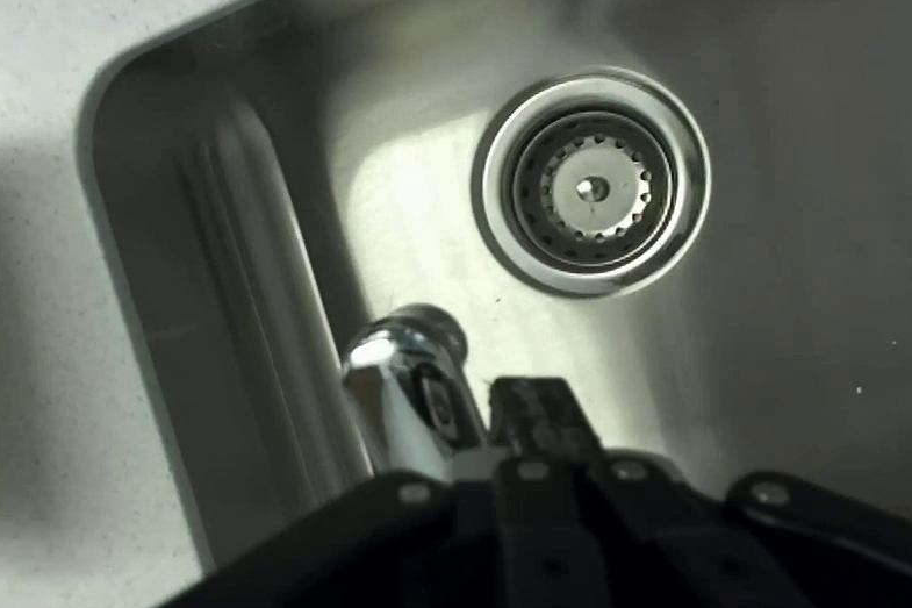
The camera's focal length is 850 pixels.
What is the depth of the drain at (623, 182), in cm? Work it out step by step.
Physical size ≈ 11.9 cm
Edges: (476, 182), (706, 182)
Size in the image = 706 − 476 = 230 px
Distance = focal length × physical size / size in the image = 850 × 11.9 / 230 = 44.0 cm
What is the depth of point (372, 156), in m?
0.486
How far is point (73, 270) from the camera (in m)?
0.384
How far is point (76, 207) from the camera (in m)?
0.378
